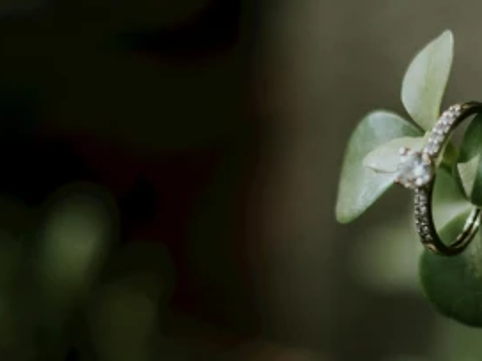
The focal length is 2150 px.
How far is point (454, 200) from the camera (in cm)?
28.6
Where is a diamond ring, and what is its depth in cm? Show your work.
Pixel: (426, 179)
Edge pixels: (435, 253), (443, 110)
Span in pixels = √((443 − 435)² + (253 − 110)²) = 143 px
Real span ≈ 1.8 cm
Distance from the camera = focal length × real span / span in pixels = 2150 × 1.8 / 143 = 27.1 cm
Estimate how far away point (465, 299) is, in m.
0.277
